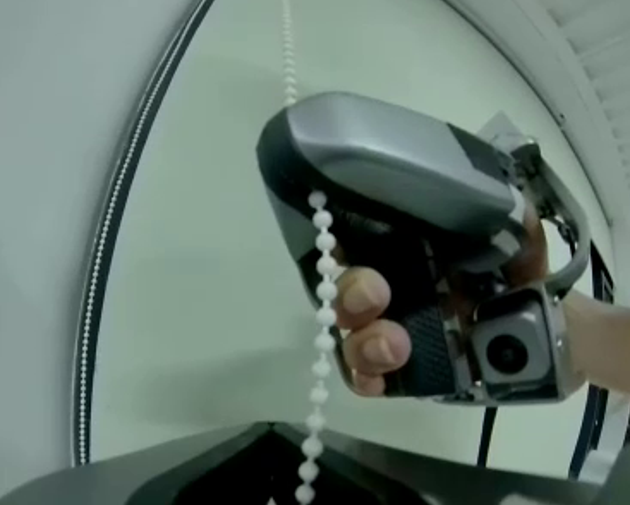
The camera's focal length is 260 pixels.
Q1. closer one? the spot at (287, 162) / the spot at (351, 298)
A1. Weighing the spot at (287, 162) against the spot at (351, 298) for camera distance, the nearer is the spot at (287, 162).

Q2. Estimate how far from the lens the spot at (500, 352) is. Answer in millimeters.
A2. From the lens, the spot at (500, 352) is about 121 mm away.

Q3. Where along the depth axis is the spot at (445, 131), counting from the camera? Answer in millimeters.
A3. The photo places the spot at (445, 131) at a depth of 109 mm.

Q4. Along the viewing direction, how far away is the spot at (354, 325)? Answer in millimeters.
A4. Along the camera's viewing axis, the spot at (354, 325) is 116 mm out.

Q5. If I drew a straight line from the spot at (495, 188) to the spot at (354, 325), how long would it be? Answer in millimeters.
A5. The estimated distance from the spot at (354, 325) to the spot at (495, 188) is 89 mm.

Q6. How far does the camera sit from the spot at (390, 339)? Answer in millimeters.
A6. In this image, the depth of the spot at (390, 339) is roughly 112 mm.

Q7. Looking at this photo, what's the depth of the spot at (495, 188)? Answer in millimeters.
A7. From the lens, the spot at (495, 188) is about 108 mm away.

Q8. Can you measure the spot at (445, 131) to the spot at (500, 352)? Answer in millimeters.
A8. Taking depth into account, the spot at (445, 131) and the spot at (500, 352) are 113 mm apart.

